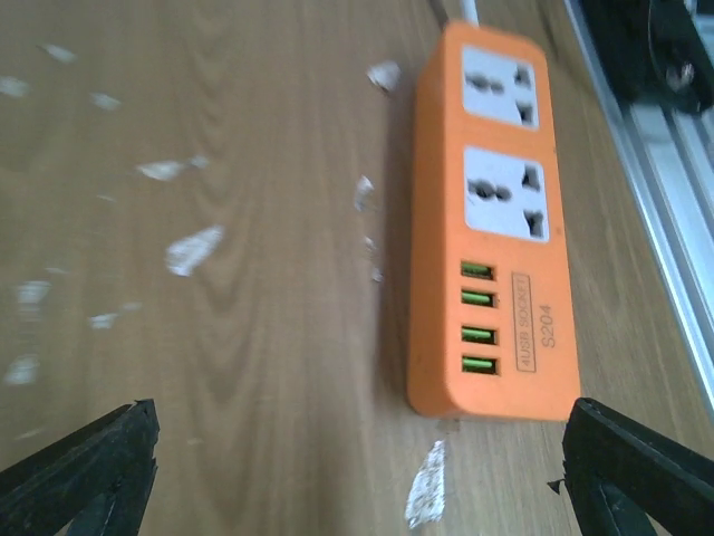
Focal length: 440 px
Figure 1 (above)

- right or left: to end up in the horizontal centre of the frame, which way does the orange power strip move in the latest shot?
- Left.
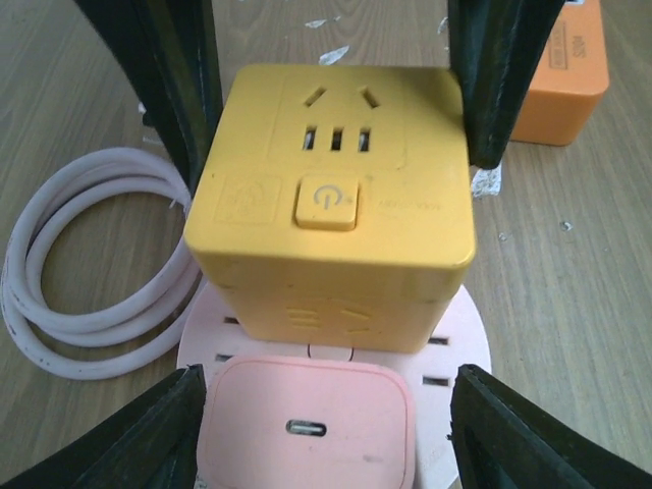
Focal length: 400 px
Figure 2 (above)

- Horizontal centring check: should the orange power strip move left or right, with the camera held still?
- Left.
